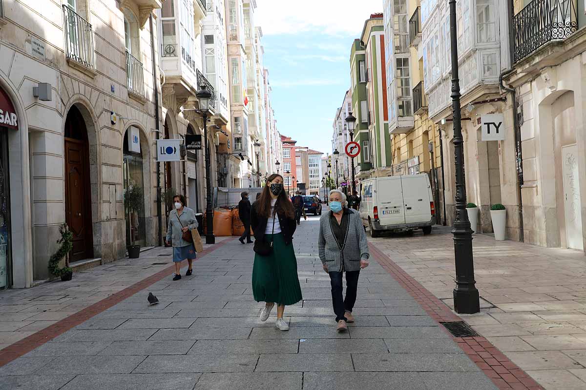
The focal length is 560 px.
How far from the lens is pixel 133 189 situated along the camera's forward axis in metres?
16.5

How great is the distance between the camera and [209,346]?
5750mm

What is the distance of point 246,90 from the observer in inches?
1954

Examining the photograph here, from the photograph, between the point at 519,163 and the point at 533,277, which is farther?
the point at 519,163

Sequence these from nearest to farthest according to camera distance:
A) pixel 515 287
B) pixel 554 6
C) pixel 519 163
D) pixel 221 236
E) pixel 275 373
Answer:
pixel 275 373 < pixel 515 287 < pixel 554 6 < pixel 519 163 < pixel 221 236

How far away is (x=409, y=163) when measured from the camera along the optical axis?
1244 inches

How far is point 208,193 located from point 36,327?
46.3 feet

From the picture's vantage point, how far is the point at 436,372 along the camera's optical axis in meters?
4.76

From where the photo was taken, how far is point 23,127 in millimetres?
10484

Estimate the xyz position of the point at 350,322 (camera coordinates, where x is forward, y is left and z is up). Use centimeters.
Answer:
(666, -69, -153)

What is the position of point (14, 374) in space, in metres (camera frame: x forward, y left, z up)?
(5.07, 2.52, -1.62)

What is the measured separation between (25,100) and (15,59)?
77 cm

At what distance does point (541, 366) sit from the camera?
477 centimetres

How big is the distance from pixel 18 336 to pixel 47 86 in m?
6.07

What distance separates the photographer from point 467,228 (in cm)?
711

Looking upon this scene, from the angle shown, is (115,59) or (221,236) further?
(221,236)

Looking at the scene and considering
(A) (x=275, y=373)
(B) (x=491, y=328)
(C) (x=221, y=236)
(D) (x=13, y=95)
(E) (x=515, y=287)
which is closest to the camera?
(A) (x=275, y=373)

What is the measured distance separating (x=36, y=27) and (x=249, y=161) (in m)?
42.3

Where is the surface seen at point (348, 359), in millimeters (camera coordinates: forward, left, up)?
(5195, -519, -1525)

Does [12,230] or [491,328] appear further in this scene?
[12,230]

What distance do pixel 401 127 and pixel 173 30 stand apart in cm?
1387

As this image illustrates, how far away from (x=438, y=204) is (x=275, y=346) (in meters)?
20.6

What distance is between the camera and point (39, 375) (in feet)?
16.4
